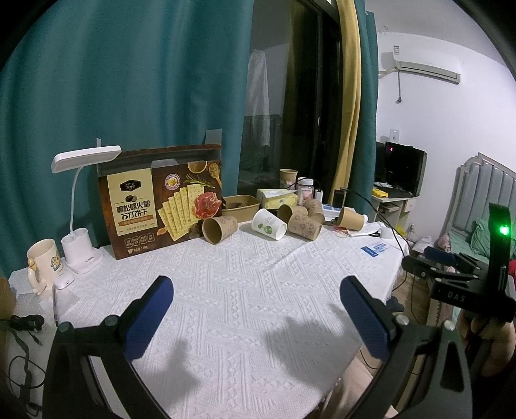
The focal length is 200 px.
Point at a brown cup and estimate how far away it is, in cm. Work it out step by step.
Pixel: (219, 229)
Edges: (203, 232), (238, 227)
Size in the image = sqrt((238 - 203)**2 + (232 - 227)**2) = 35 px
True size ~ 10.1 cm
Distance = focal length * true size / size in the image = 200 * 10.1 / 35 = 57.7 cm
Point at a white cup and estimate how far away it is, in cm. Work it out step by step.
Pixel: (269, 225)
Edges: (254, 216), (283, 236)
Size in the image = sqrt((283 - 254)**2 + (236 - 216)**2) = 35 px
True size ~ 10.1 cm
Distance = focal length * true size / size in the image = 200 * 10.1 / 35 = 57.7 cm
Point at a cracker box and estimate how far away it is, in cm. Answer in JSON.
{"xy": [161, 197], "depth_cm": 44.4}
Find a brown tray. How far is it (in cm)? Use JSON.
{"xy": [242, 210], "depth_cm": 63.8}
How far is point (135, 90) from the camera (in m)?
0.378
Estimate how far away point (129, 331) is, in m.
0.060
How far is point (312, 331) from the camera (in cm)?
28.4
